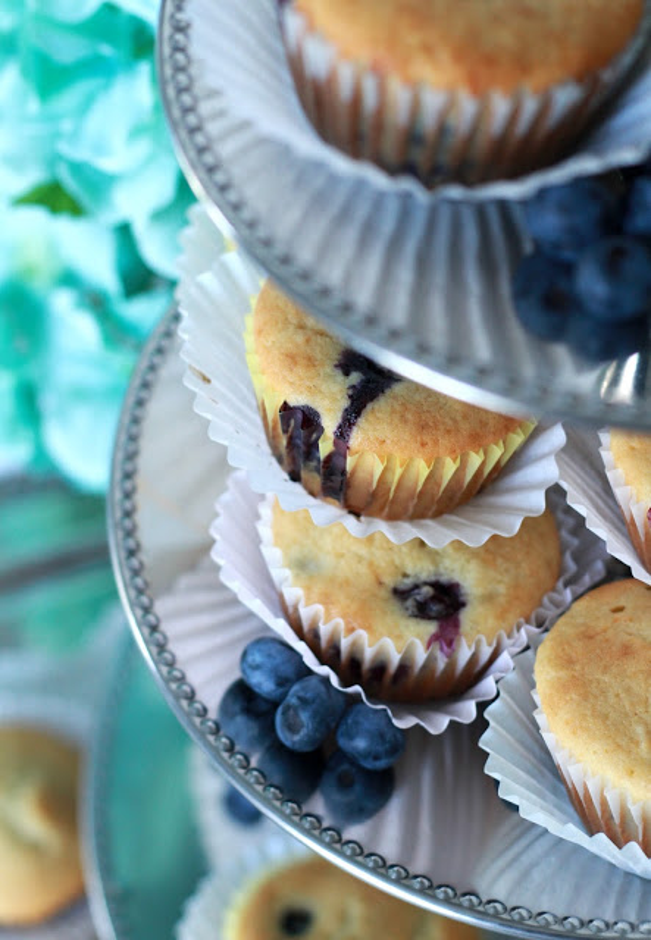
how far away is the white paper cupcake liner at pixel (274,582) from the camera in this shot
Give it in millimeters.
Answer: 419
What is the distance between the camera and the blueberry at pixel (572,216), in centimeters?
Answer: 30.1
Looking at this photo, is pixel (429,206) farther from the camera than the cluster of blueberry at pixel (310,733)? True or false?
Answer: False.
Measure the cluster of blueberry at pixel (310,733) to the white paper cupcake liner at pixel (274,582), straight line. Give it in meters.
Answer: 0.043
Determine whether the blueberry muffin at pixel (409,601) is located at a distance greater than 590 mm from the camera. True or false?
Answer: False.
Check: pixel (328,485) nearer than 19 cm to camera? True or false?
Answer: False.
